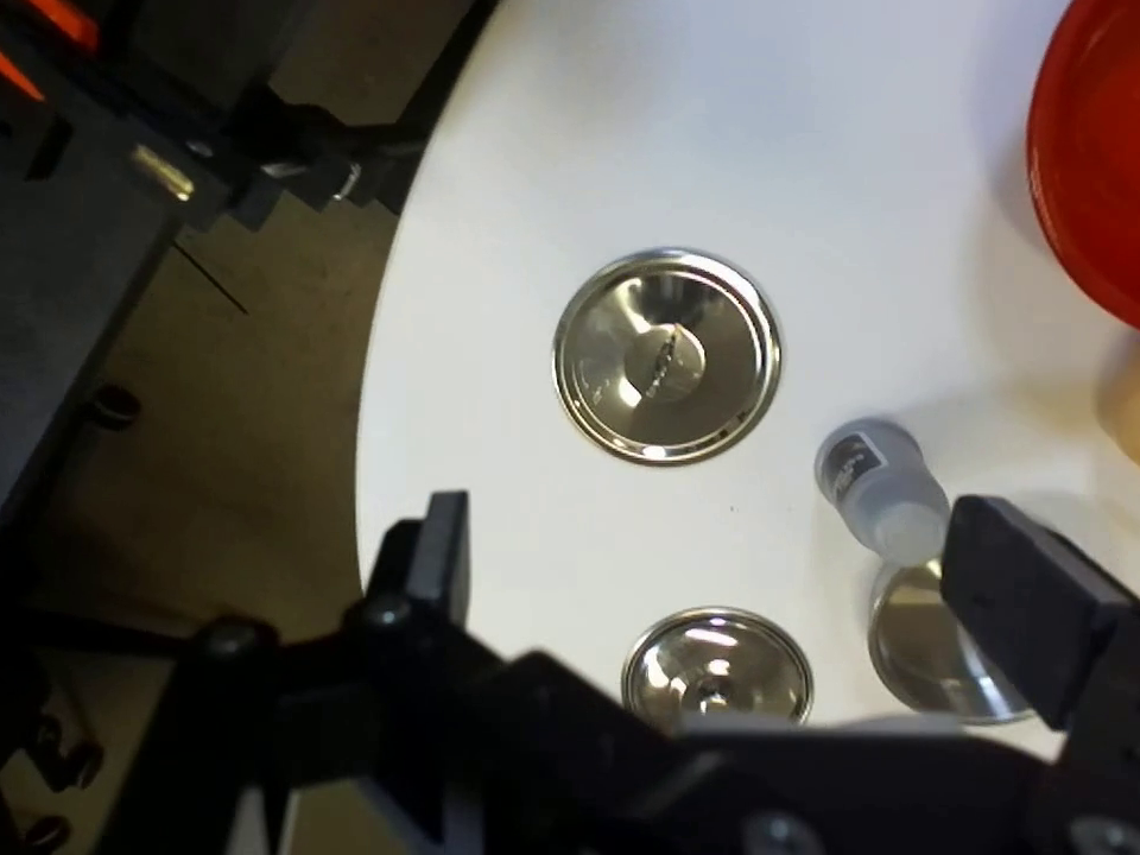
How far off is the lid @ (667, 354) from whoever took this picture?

38.7 cm

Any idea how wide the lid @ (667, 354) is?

9.9 cm

